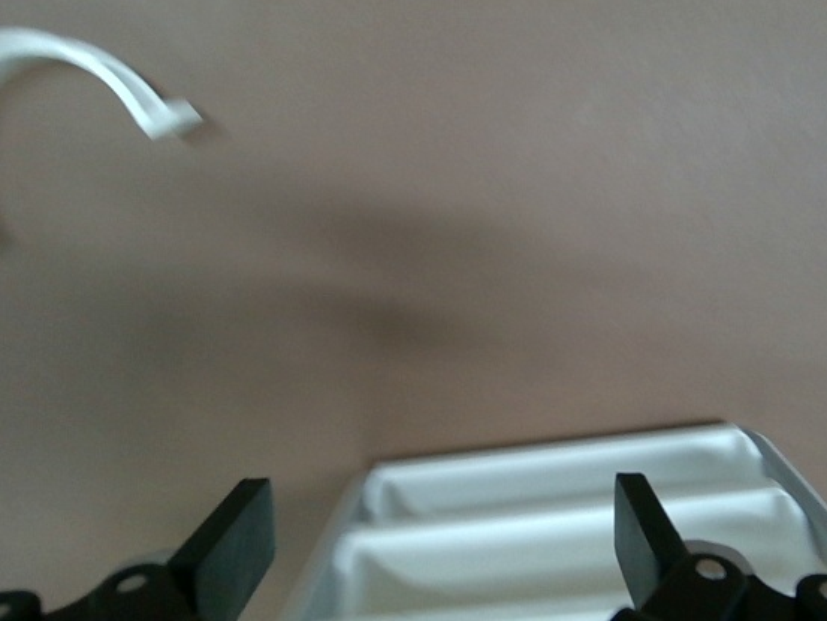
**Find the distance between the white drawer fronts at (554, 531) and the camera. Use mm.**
around 326 millimeters

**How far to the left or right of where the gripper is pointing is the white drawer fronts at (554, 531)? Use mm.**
right: 50 millimeters

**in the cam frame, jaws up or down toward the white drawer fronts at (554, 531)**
down

